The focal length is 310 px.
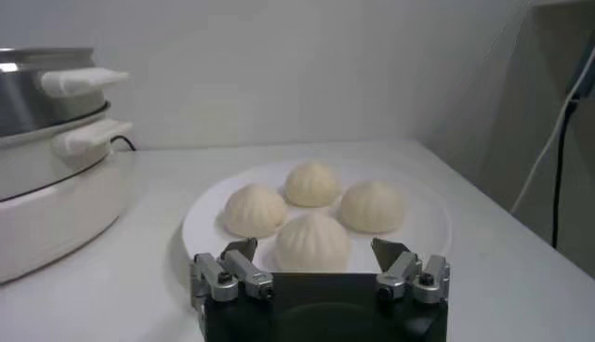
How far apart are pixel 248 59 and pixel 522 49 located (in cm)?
58.4

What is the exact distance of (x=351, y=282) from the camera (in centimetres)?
15.7

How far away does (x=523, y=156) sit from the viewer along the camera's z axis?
75.4 centimetres

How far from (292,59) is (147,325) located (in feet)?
1.740

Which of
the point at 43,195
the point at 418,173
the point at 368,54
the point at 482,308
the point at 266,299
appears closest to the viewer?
the point at 266,299

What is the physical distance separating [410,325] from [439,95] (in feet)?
2.145

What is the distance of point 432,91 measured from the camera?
26.46 inches

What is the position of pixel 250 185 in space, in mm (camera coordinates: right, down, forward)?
(-62, 16, 373)

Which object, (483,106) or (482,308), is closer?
(482,308)

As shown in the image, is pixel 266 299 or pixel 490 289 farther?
pixel 490 289

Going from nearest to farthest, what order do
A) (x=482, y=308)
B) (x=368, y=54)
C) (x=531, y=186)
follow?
(x=482, y=308) → (x=368, y=54) → (x=531, y=186)

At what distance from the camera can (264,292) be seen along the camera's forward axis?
0.143m

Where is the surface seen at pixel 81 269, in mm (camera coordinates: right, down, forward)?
(-241, 107, 330)

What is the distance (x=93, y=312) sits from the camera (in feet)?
0.912

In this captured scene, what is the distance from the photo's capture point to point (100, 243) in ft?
1.227

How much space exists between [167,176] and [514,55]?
757mm

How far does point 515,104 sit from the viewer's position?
2.283 ft

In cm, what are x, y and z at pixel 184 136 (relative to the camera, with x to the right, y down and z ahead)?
(-26.4, -8.2, 68.9)

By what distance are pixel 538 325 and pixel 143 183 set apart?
0.563m

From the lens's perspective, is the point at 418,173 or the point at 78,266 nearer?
the point at 78,266

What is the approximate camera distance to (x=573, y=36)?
64.1cm

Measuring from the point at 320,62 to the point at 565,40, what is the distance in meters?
0.525

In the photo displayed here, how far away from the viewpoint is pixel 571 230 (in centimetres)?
59.0
